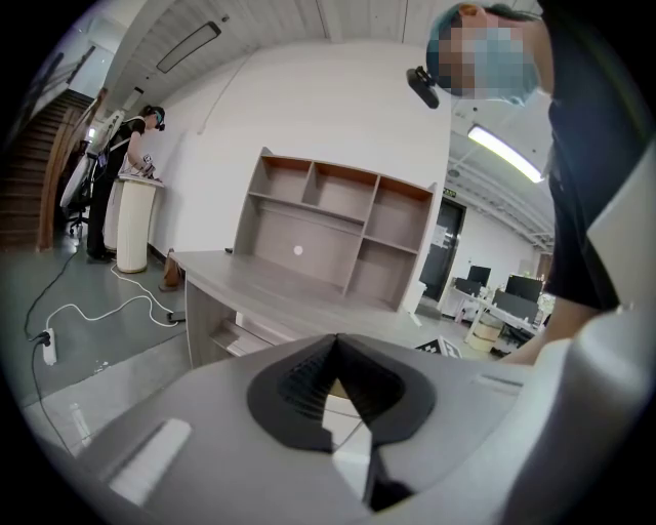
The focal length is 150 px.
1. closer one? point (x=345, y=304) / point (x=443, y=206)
point (x=345, y=304)
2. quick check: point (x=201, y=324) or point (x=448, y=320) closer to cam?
point (x=201, y=324)
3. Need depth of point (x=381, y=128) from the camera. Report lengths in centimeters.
68.8 centimetres
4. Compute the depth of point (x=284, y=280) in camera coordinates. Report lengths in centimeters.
62.8 centimetres
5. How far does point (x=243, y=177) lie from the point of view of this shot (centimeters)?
84.8 centimetres
